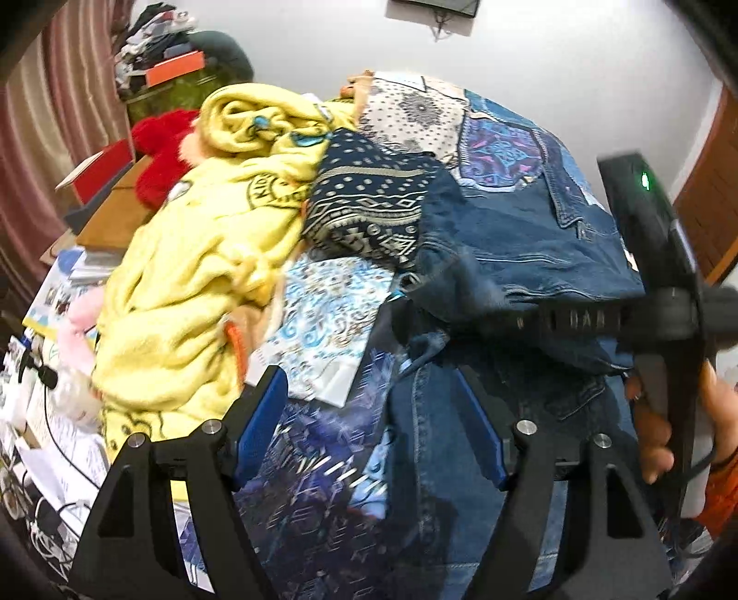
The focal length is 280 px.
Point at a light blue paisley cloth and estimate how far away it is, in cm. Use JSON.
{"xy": [322, 314], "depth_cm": 25.9}
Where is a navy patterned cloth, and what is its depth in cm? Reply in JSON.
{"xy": [369, 203], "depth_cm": 29.5}
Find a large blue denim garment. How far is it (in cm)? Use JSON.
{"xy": [521, 240], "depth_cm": 28.3}
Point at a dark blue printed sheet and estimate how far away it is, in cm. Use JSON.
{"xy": [313, 470], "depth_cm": 17.3}
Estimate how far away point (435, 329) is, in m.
0.217
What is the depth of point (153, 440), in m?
0.195
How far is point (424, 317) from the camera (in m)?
0.234
